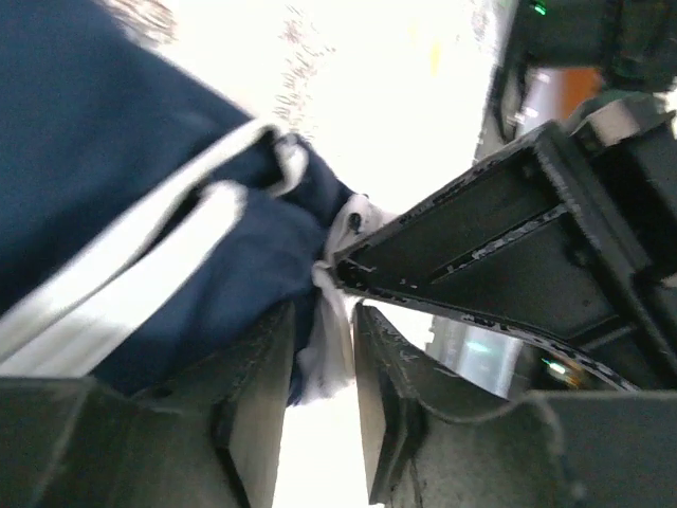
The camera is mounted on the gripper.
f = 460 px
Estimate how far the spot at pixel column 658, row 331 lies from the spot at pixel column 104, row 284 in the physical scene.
Approximately 13.4 cm.
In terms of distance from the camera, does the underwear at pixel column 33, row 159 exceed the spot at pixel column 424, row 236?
No.
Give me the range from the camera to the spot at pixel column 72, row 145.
Approximately 8.1 cm.
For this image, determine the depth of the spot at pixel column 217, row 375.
Approximately 8.5 cm.
